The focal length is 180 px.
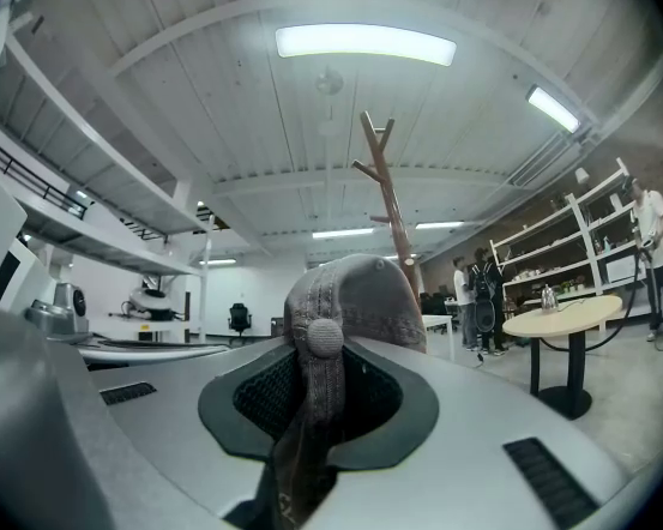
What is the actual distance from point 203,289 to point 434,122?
108.51 inches

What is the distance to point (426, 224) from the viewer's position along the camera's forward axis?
325.7cm

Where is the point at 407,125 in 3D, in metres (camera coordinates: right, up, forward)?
(0.823, 1.441, 1.520)

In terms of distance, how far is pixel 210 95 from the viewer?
954 mm

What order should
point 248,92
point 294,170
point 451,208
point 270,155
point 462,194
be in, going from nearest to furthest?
point 248,92 → point 270,155 → point 294,170 → point 462,194 → point 451,208

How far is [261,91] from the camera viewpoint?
1052 millimetres

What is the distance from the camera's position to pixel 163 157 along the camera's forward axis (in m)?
1.203

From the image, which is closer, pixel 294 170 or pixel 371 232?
pixel 294 170

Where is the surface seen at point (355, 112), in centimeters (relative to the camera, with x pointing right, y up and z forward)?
(25.0, 142.6, 136.3)

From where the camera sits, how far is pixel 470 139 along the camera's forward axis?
1.645 meters

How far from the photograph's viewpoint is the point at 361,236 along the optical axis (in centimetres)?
435.1

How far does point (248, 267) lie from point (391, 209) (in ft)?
15.188

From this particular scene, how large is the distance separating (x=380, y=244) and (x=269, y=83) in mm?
4121

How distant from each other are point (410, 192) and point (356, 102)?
184.9cm

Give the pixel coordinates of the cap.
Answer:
[355, 297]

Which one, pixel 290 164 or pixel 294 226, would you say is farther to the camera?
pixel 294 226

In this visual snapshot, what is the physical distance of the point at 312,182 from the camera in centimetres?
212.5

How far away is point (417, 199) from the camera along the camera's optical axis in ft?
9.770
